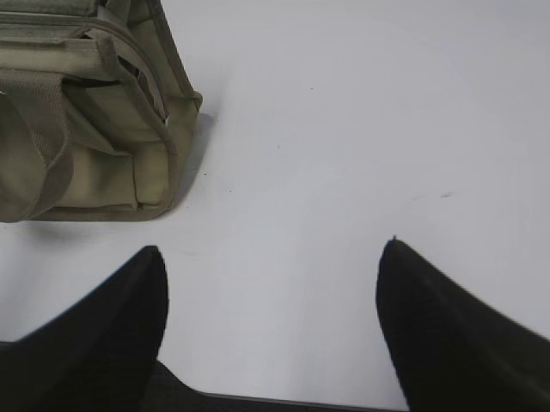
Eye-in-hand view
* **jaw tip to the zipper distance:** 24.0 centimetres
